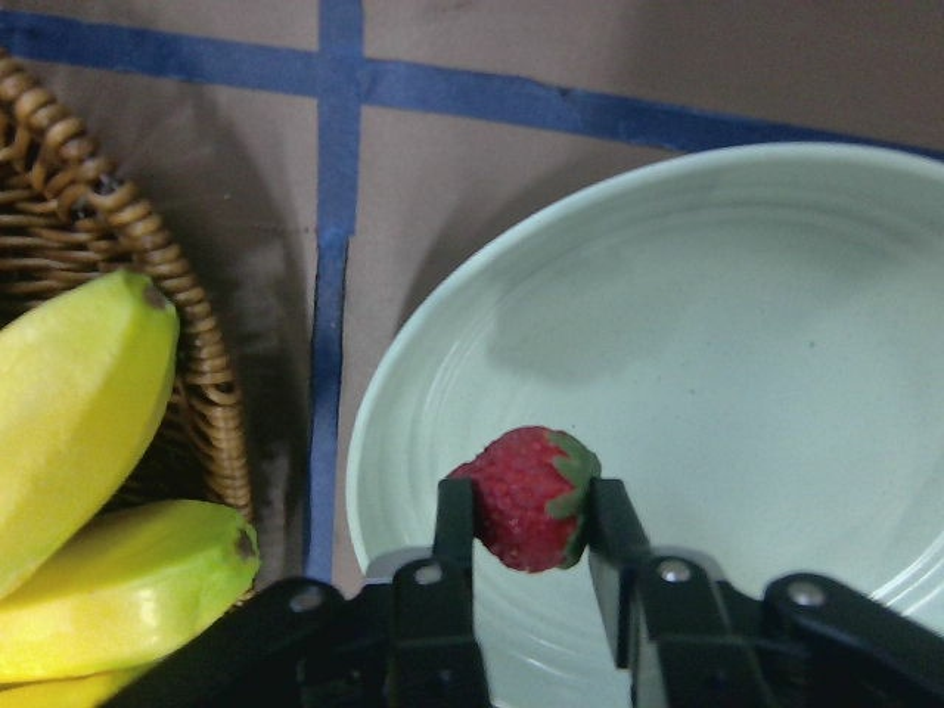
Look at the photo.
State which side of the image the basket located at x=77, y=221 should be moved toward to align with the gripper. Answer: Right.
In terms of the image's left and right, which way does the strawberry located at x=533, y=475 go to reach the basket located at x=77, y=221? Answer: Left.
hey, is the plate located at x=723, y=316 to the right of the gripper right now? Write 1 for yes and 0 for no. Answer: 1
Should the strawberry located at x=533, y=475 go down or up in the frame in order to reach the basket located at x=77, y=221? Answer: Up.
